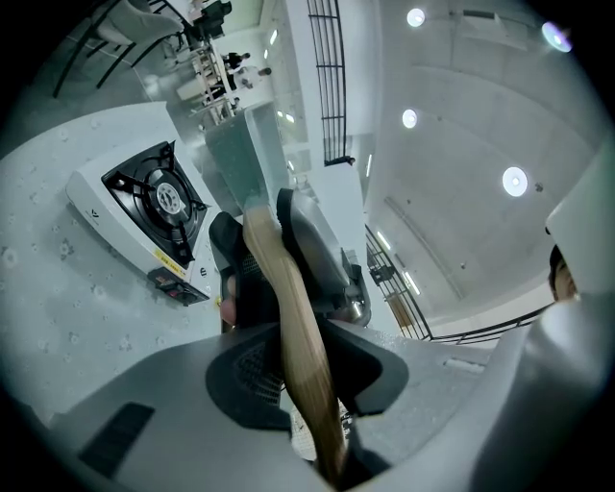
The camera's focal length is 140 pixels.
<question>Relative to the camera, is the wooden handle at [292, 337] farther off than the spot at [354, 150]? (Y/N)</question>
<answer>N</answer>
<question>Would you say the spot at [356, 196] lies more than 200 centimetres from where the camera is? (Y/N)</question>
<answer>Y</answer>
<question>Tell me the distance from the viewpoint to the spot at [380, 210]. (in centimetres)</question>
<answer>621.2 centimetres</answer>
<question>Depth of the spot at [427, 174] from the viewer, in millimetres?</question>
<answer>3477 millimetres</answer>
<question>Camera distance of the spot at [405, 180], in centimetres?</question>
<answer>436.4 centimetres</answer>
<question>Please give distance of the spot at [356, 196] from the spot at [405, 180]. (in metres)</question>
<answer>2.659 metres</answer>
